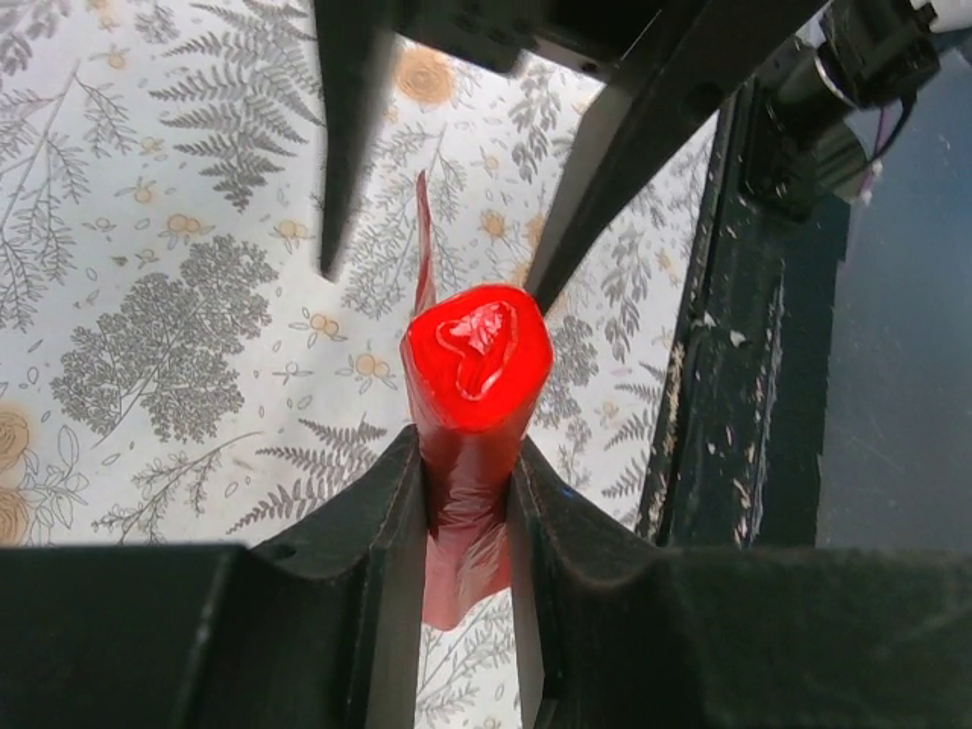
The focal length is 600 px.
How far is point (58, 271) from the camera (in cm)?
31.0
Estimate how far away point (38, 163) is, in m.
0.32
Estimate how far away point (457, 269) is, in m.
0.39
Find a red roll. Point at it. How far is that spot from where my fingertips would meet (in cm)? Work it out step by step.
Where the fingertips would meet: pixel (468, 442), depth ≈ 14.9 cm
Red roll: pixel (477, 353), depth ≈ 10.6 cm
Forward = object depth − fingertip depth = 10.6 − 14.9 = -4.3 cm
Right of the fingertips ≈ 0.2 cm
Down from the fingertips ≈ -2.1 cm
Distance = √(forward² + right² + down²) = √((-4.3)² + 0.2² + (-2.1)²) = 4.8 cm
